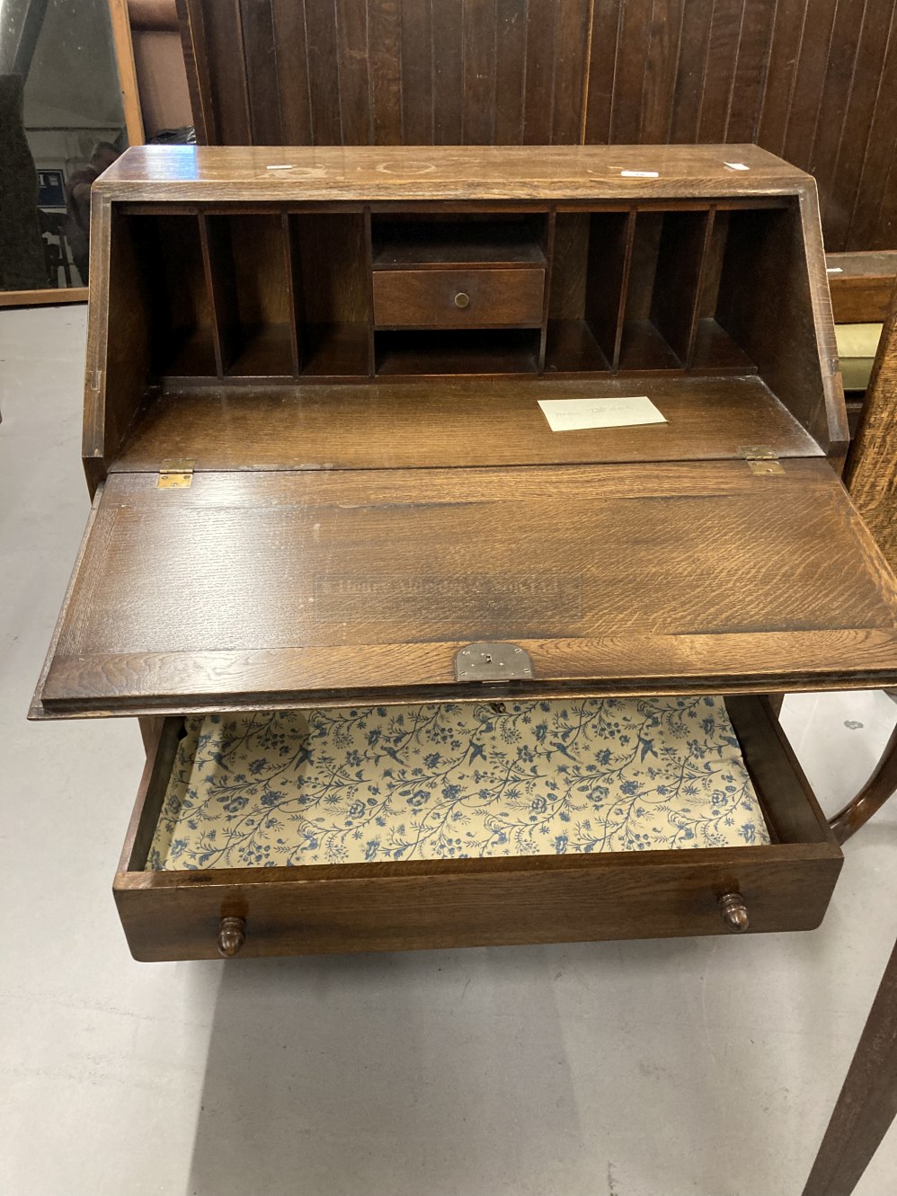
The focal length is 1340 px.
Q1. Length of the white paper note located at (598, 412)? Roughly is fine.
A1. 0.1 m

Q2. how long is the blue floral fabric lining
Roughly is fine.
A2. 0.6 m

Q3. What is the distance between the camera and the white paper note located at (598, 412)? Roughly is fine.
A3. 1.3 m

